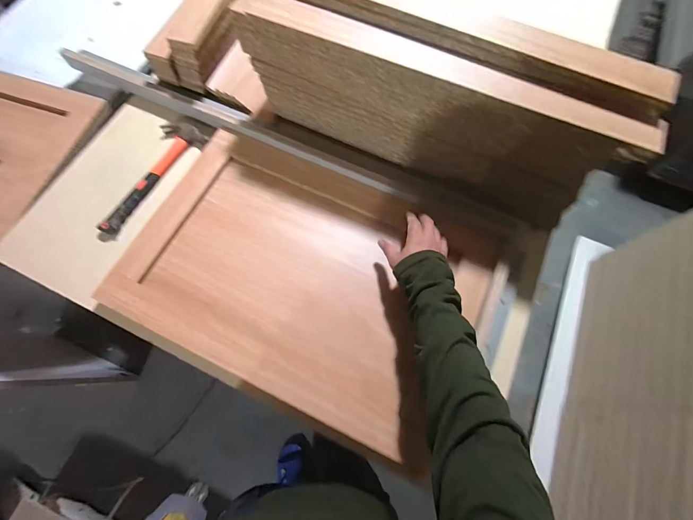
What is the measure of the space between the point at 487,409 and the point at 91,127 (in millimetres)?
873

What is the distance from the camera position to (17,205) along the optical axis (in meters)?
0.62

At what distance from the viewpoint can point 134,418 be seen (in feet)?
3.82

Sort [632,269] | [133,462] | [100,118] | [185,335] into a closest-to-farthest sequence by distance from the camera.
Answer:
1. [185,335]
2. [100,118]
3. [632,269]
4. [133,462]

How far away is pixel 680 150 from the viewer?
1.19 metres

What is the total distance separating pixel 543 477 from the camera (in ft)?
3.56

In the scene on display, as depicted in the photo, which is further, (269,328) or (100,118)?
(100,118)

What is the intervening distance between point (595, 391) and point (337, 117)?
3.674 feet

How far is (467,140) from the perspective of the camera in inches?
20.10

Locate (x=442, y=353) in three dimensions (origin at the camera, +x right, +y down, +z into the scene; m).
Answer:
(0.110, 0.106, 0.371)

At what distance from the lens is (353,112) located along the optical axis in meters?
0.57

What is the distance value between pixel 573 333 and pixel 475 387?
3.704 feet

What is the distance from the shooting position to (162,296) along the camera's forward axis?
547 millimetres

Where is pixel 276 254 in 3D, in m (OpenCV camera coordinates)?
(-0.122, -0.009, 0.568)

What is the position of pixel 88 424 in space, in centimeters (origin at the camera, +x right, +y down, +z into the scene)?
(-88.7, 56.5, 111.9)

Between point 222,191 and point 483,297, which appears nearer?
point 483,297

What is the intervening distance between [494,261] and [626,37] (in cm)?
153.1

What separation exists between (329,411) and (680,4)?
1742mm

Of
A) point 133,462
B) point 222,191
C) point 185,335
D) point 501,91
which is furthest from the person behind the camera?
point 133,462

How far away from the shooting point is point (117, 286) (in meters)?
0.54

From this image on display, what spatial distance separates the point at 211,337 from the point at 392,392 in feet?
0.99

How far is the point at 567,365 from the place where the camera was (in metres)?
1.17
